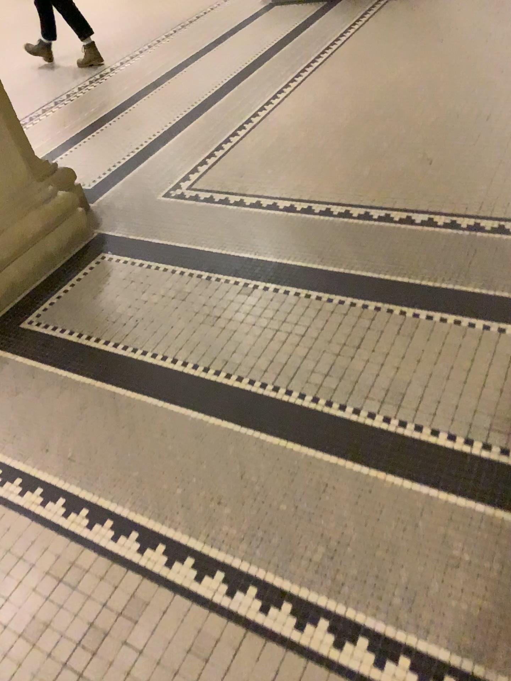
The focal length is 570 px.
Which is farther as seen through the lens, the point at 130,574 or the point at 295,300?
the point at 295,300

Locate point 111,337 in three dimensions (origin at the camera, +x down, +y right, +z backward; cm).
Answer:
(2, -48, -190)

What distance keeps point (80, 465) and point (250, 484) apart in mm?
476

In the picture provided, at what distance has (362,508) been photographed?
50.1 inches

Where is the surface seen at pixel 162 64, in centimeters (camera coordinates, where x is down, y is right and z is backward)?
(-207, -71, -434)

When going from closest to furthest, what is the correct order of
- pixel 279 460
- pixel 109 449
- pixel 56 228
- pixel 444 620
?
pixel 444 620 → pixel 279 460 → pixel 109 449 → pixel 56 228

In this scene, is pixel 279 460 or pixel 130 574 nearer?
pixel 130 574

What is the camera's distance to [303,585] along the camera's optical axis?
117 cm

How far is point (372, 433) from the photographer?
142 centimetres

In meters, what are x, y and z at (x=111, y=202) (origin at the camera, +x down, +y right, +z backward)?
(-0.62, -0.68, -2.69)

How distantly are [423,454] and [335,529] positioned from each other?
0.29 metres

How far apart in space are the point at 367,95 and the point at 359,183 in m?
1.01

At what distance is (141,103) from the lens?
148 inches

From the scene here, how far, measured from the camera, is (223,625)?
1142mm

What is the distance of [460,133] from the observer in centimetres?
258

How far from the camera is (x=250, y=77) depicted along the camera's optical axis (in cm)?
369

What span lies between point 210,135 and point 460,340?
6.65 ft

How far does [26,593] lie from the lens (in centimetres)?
127

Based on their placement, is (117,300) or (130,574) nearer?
(130,574)

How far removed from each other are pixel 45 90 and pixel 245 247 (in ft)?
9.72

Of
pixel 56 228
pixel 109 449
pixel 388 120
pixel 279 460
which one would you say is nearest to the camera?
pixel 279 460

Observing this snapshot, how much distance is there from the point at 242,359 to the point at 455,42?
2.78 meters

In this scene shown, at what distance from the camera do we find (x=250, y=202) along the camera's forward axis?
7.99 feet
